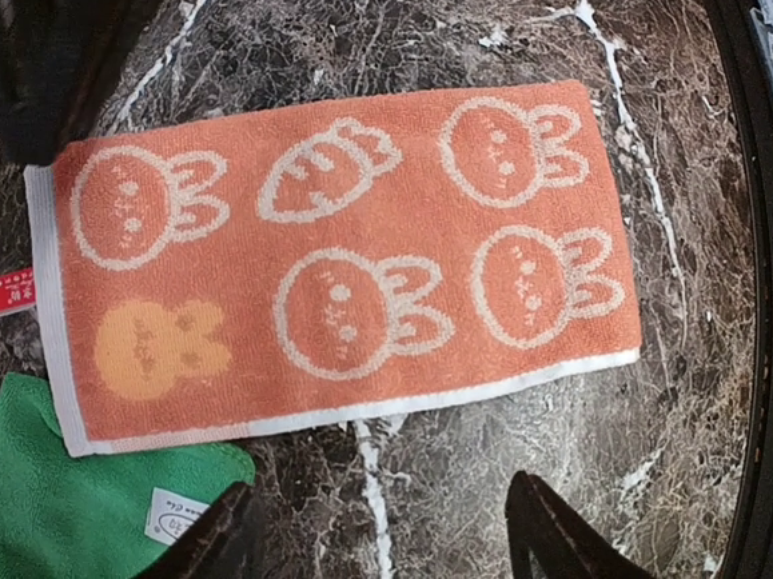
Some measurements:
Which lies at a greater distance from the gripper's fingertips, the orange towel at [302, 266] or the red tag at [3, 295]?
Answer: The red tag
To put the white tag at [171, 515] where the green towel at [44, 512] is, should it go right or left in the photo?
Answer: Left
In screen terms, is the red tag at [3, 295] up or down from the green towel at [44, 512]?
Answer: Up
